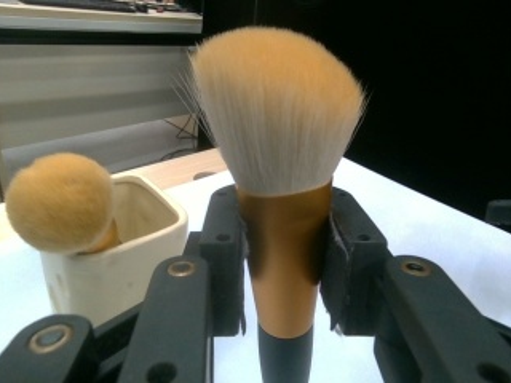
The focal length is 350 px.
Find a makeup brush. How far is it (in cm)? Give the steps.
Position in the image: (61, 190)
Edges: (54, 155), (65, 252)
Size in the image = √((65 - 54)² + (252 - 155)²) = 98 px
Physical size ≈ 4.2 cm
Depth = focal length · physical size / size in the image = 350 · 4.2 / 98 = 15.0 cm
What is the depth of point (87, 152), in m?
1.654
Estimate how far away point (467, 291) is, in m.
0.381
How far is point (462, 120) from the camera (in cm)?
90.0
